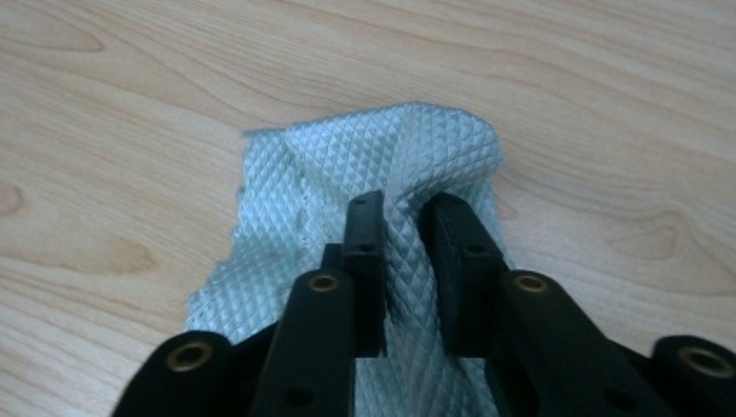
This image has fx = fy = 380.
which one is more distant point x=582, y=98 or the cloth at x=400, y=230 point x=582, y=98
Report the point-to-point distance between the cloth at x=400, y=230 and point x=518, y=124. 7.1 centimeters
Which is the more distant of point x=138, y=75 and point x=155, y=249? point x=138, y=75
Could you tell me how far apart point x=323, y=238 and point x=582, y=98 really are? 10.7 centimeters
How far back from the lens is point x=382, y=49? 14.2 centimeters
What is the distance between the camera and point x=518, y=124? 13.0 centimeters
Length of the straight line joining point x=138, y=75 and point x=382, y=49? 9.2 centimeters
